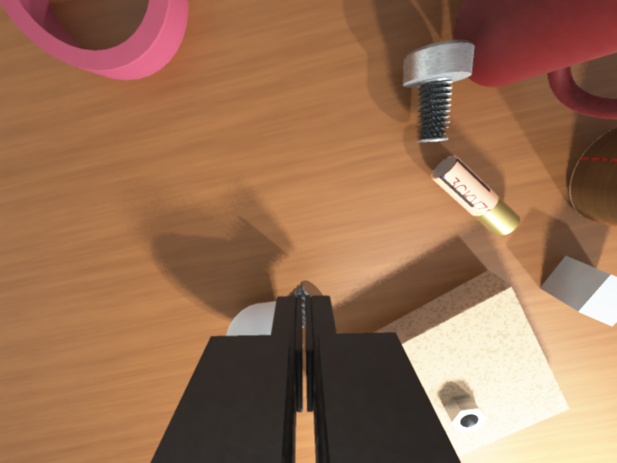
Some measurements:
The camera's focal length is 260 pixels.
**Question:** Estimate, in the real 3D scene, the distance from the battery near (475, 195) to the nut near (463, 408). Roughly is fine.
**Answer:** ~18 cm

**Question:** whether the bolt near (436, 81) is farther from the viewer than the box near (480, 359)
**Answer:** no

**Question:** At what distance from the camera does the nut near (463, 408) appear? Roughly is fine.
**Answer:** About 22 cm from the camera.

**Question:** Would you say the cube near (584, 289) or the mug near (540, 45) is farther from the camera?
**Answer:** My answer is the cube.

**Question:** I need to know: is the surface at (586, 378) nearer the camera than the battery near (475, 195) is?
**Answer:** no

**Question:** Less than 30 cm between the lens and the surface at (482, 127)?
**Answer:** yes

